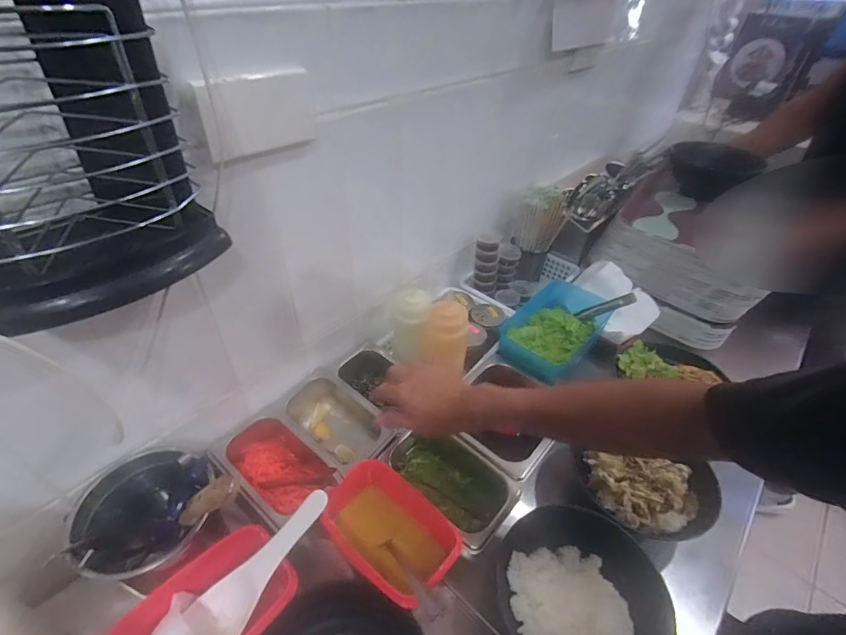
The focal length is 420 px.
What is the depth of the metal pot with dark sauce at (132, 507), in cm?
47.5
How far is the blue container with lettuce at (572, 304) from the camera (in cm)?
77.0
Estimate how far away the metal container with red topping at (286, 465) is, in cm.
58.4
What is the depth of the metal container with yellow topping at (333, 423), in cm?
63.9
